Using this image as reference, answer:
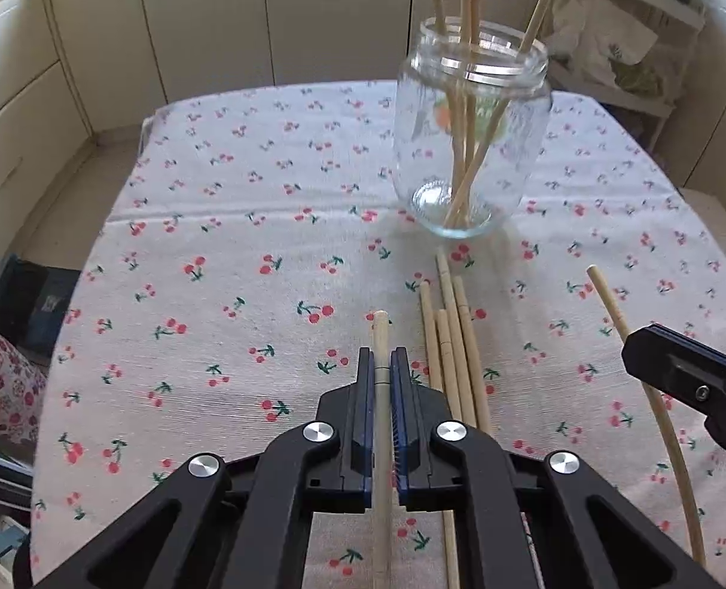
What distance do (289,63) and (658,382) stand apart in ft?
3.446

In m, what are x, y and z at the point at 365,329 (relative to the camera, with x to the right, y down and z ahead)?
(0.001, 0.018, 0.185)

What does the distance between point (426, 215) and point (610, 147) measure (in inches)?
9.60

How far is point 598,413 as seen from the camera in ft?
0.502

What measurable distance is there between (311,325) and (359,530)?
102 millimetres

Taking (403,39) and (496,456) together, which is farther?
(403,39)

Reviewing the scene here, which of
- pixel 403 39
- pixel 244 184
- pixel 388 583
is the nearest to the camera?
pixel 388 583

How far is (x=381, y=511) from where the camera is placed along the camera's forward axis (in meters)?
0.127

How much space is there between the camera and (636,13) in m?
0.456

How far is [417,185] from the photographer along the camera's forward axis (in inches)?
7.98

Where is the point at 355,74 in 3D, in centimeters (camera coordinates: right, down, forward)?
(-2.5, -59.9, 88.0)

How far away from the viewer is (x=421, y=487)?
6.9 cm

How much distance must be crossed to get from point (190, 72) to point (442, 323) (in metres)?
1.088

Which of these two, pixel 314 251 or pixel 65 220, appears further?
pixel 65 220

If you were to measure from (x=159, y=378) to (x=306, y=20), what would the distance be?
0.940 meters

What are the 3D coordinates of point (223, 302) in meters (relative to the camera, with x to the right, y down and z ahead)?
(-0.076, 0.005, 0.192)

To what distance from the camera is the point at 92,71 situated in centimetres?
78.4

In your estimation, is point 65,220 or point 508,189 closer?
point 508,189

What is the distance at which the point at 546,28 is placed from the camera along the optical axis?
622 mm

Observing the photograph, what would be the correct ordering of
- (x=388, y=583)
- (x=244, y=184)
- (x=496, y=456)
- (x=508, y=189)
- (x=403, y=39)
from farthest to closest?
(x=403, y=39), (x=244, y=184), (x=508, y=189), (x=388, y=583), (x=496, y=456)

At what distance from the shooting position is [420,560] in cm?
12.0

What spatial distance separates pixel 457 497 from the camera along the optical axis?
0.069m

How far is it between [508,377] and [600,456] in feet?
0.214
